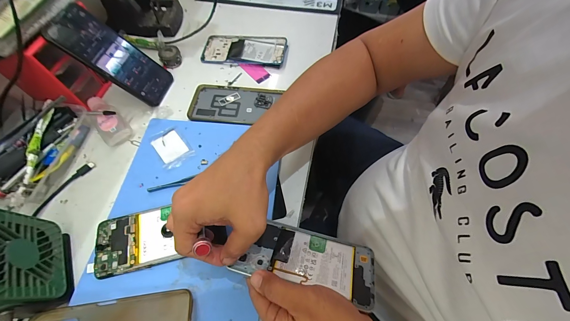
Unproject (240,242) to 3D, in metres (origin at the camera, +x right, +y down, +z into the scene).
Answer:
(-0.042, 0.077, 0.236)

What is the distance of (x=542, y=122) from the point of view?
15.9 centimetres

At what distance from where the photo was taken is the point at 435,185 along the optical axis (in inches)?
9.94

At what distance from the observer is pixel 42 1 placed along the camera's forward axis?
1.156 feet

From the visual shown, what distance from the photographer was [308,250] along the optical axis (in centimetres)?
29.7

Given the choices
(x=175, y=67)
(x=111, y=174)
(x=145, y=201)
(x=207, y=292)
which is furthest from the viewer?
(x=175, y=67)

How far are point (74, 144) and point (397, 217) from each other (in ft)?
1.592

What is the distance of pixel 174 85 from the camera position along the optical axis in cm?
46.8

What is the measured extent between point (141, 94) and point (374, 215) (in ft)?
1.370

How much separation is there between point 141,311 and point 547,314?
35.3 cm

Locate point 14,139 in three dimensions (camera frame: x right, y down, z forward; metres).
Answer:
(-0.391, -0.030, 0.365)

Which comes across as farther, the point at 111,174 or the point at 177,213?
the point at 111,174

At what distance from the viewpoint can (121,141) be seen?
0.408 metres

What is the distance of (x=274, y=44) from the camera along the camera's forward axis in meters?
0.508

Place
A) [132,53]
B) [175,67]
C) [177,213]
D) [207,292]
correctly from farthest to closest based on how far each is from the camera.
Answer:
[175,67] > [132,53] > [207,292] > [177,213]

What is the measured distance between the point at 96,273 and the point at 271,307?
0.734 feet

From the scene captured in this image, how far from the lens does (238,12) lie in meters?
0.590

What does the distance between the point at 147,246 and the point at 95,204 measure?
4.70 inches

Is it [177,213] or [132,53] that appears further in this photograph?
[132,53]

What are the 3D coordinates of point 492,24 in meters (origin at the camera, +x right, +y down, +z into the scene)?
(0.178, -0.116, 0.216)

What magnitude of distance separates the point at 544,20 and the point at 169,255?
0.409 metres

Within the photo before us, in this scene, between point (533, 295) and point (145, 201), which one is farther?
point (145, 201)

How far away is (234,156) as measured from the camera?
257 millimetres
